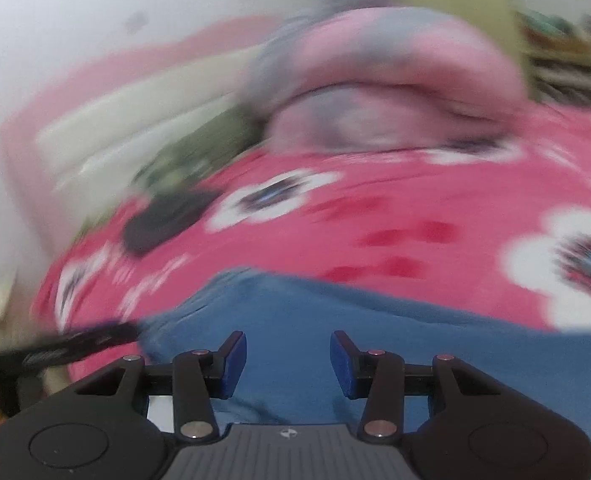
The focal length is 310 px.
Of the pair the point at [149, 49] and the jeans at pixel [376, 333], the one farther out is the point at [149, 49].
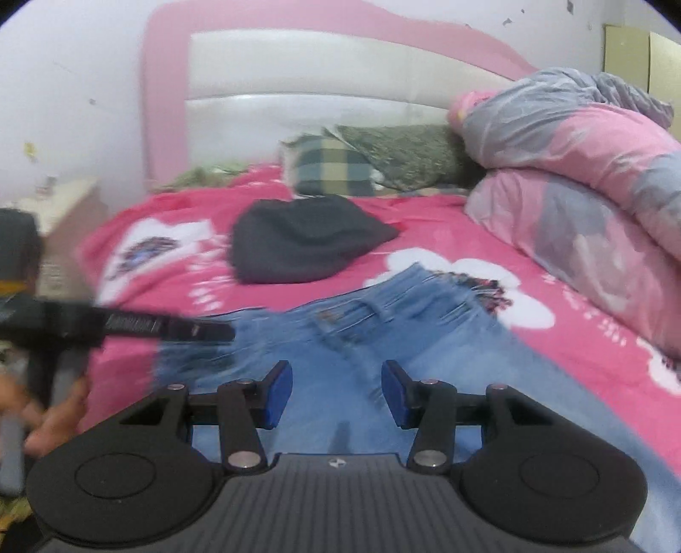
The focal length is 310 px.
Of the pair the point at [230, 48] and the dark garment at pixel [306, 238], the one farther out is the point at [230, 48].
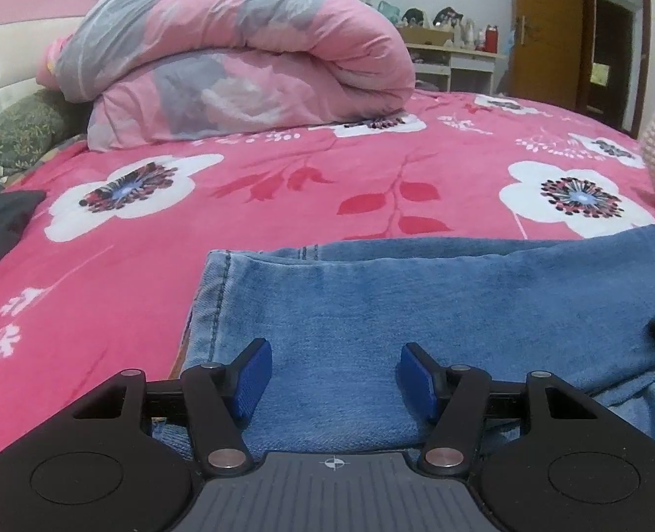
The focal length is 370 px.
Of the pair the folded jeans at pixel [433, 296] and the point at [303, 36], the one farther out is the point at [303, 36].
